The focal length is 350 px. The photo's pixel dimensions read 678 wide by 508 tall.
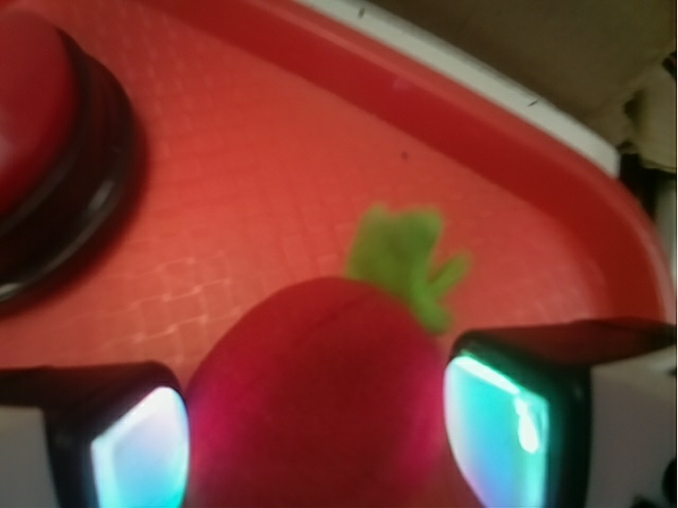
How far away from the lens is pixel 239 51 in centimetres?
13.2

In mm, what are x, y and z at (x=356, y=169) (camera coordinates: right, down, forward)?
(13, -33, 127)

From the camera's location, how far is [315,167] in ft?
0.412

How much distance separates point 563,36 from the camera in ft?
0.438

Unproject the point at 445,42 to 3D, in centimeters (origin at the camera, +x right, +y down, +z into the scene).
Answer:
(5.8, -10.1, 15.8)

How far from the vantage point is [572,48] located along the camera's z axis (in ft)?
0.443

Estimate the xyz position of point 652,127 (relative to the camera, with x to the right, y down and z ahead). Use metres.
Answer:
(0.146, -0.058, 0.138)

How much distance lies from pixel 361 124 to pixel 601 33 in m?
0.106

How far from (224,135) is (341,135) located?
43 millimetres

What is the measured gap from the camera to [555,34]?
13.4 centimetres

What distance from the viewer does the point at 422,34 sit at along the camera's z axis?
0.158 metres

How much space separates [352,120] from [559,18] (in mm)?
96

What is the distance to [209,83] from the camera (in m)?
0.128

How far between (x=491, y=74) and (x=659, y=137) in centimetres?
8.0

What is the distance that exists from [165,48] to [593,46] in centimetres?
17.2

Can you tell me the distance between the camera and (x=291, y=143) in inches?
4.98

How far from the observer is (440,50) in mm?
157
